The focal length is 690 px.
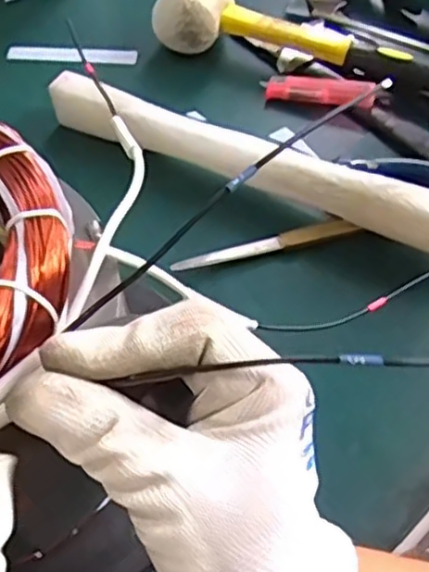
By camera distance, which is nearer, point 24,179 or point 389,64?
point 24,179

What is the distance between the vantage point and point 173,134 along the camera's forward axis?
0.458 metres

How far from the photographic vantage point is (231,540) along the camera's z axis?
0.659ft

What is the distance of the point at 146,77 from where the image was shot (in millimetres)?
543

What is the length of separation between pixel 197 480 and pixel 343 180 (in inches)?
10.31

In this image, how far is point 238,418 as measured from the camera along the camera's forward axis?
210 mm

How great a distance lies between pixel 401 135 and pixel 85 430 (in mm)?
371

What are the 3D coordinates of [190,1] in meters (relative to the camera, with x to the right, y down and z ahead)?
(-0.017, -0.205, 0.512)

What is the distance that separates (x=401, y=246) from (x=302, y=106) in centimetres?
14.6

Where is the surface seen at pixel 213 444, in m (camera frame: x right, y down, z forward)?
(0.000, 0.048, 0.204)

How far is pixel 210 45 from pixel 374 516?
0.368 m

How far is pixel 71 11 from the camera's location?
592 millimetres

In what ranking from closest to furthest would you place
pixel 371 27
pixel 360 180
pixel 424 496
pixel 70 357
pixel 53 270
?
1. pixel 70 357
2. pixel 53 270
3. pixel 424 496
4. pixel 360 180
5. pixel 371 27

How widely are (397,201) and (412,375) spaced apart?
10.3 cm

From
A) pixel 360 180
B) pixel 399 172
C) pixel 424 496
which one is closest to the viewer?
pixel 424 496

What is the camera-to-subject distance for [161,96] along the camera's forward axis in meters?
0.531

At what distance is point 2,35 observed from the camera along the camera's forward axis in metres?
0.570

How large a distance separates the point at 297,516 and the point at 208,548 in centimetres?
3.0

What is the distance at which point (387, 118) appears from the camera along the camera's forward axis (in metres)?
0.504

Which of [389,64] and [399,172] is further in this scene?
[389,64]

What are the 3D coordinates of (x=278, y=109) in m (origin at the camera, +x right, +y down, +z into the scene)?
(0.047, -0.129, 0.512)

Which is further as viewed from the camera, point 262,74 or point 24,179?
point 262,74

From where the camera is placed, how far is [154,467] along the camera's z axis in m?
0.196
